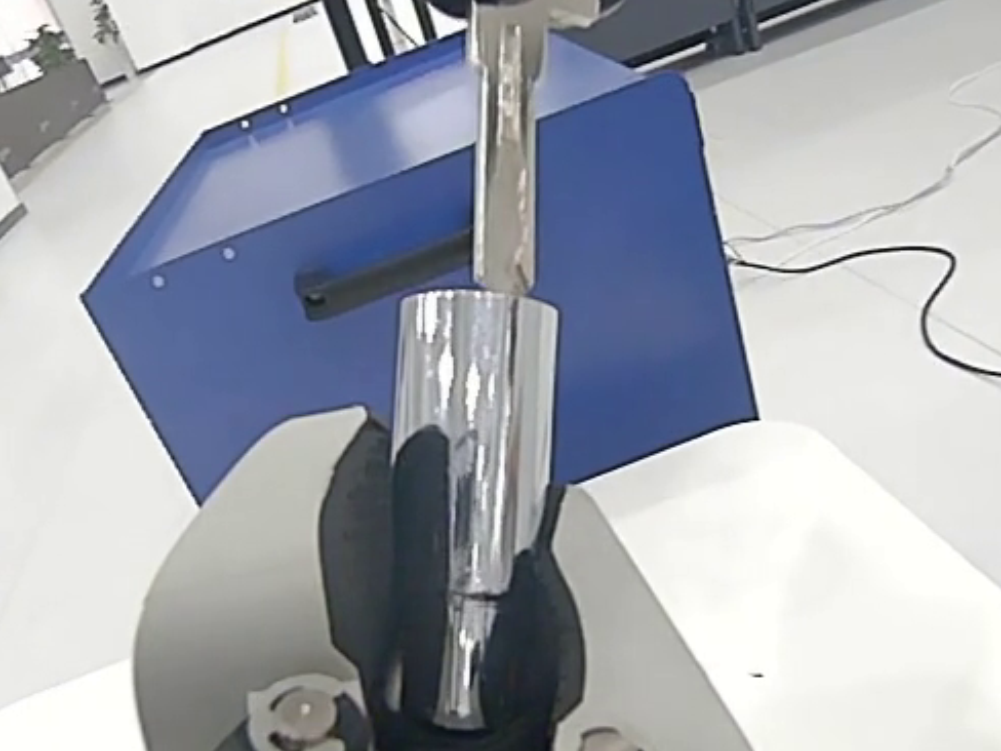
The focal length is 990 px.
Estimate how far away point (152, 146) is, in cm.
625.1
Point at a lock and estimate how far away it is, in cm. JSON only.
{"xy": [476, 436], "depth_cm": 11.3}
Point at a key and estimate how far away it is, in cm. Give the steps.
Position in the image: (503, 173)
Edges: (509, 294), (512, 9)
Span in pixels = √((512 - 509)² + (294 - 9)²) = 285 px
Actual span ≈ 3.3 cm
Distance from the camera = focal length · actual span / span in pixels = 990 · 3.3 / 285 = 11.5 cm
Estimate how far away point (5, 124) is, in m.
7.020
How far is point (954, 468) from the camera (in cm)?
150.9
